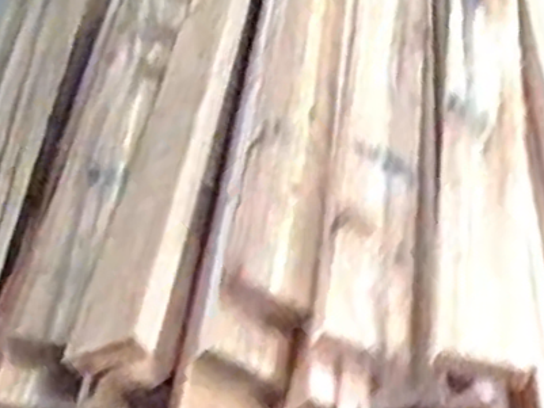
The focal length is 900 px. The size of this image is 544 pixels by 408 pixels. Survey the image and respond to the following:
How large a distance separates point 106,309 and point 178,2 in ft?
1.053

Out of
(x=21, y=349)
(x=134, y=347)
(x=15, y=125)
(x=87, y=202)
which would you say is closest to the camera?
(x=134, y=347)

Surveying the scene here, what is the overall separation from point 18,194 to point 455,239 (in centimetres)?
27.9

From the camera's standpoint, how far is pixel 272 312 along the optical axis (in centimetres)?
49.3

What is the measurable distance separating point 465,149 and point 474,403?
7.14 inches

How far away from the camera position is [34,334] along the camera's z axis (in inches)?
20.33

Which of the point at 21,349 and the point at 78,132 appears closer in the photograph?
the point at 21,349

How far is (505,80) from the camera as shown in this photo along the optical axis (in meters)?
0.659

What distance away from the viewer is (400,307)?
1.652ft

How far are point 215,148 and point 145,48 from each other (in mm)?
133

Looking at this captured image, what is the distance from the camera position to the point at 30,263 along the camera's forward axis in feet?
1.791

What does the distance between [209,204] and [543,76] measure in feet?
0.902

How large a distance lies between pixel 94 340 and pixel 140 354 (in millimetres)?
27

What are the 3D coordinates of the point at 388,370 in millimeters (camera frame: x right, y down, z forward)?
(63, 90, 486)

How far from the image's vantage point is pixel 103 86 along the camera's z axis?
65.7cm

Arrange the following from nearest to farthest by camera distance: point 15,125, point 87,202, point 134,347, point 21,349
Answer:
point 134,347 → point 21,349 → point 87,202 → point 15,125

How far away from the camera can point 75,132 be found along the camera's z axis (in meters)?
0.625

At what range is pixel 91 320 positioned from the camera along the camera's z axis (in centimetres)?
49.4

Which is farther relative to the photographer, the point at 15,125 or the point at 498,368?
the point at 15,125

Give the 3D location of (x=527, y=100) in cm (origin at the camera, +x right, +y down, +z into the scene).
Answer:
(18.2, -7.3, 64.4)

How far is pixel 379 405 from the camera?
0.499 m

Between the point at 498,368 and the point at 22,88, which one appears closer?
the point at 498,368

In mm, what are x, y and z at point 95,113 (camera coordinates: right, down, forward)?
(-125, -64, 638)
